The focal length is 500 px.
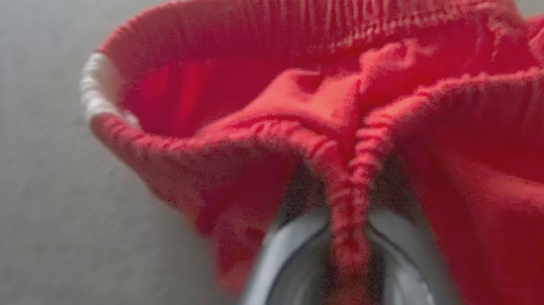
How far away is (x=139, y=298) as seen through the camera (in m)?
0.144

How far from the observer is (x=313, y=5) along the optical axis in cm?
14.5

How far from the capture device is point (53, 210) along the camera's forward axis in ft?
0.505

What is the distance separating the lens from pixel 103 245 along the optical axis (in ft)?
0.492

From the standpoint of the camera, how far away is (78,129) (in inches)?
6.72

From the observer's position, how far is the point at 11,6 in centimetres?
20.0

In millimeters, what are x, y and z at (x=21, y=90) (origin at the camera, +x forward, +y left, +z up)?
(177, 84, 22)

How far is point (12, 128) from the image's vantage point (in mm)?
168

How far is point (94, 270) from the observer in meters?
0.146

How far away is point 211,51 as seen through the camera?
149 millimetres
